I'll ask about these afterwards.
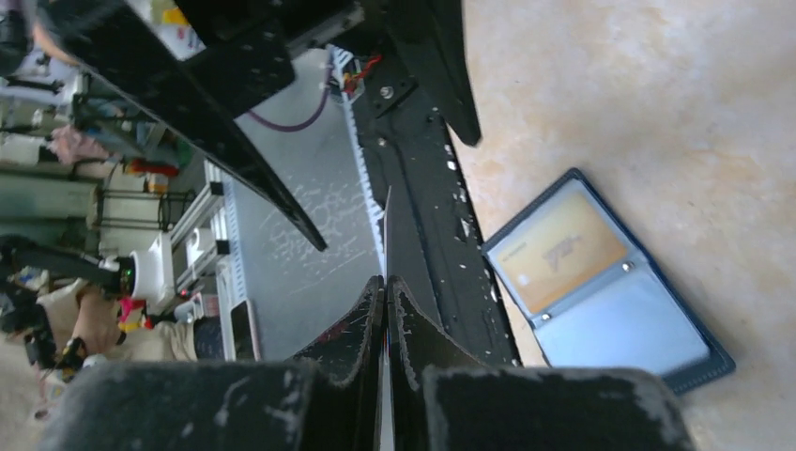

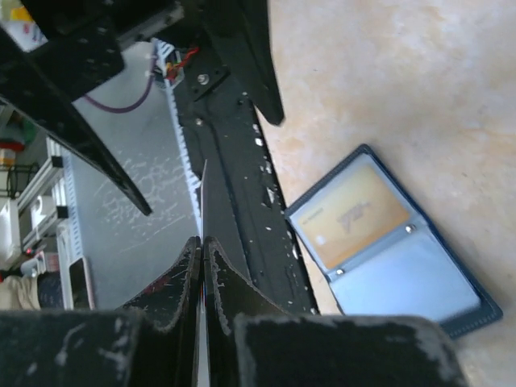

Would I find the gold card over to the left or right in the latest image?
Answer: right
